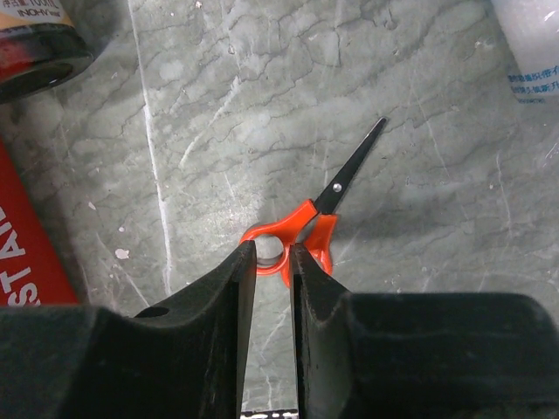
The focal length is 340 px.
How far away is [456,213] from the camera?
0.464 feet

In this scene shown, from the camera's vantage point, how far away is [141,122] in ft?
0.47

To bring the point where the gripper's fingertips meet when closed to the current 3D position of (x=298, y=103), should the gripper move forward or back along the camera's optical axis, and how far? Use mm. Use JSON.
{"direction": "back", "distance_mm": 19}

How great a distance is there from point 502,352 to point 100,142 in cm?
16.2

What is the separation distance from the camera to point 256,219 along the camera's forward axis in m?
0.16

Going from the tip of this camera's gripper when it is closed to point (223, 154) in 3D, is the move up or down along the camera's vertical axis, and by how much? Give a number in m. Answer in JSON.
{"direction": "up", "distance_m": 0.039}

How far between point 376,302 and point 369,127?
0.11m

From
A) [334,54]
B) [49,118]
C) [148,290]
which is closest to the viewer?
[334,54]

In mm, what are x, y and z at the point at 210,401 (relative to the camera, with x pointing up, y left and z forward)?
(-40, 16, 70)

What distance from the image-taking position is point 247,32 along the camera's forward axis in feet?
0.40

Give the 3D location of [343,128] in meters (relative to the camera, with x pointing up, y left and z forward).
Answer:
(0.030, -0.022, 0.132)

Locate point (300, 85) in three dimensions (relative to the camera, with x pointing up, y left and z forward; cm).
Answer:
(4.5, -0.6, 12.7)

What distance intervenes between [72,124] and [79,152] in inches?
0.50

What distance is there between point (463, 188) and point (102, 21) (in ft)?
0.50

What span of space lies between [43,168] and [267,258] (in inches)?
4.50

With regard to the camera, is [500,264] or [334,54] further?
[500,264]

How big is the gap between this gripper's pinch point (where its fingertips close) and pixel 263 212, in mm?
17

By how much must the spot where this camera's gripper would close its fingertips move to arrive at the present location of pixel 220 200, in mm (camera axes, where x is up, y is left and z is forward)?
(20, 26, 5)

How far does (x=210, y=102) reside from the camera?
0.443 feet

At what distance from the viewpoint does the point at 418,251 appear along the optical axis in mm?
152

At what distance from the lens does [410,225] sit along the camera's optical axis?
14.7 centimetres

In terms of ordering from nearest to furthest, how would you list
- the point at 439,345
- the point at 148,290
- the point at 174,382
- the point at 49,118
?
the point at 439,345 → the point at 174,382 → the point at 49,118 → the point at 148,290

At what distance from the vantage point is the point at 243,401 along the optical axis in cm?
22.0

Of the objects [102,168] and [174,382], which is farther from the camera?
[102,168]

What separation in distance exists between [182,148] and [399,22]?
9.6 centimetres

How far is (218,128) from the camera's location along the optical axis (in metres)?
0.14

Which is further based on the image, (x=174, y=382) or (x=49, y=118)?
(x=49, y=118)
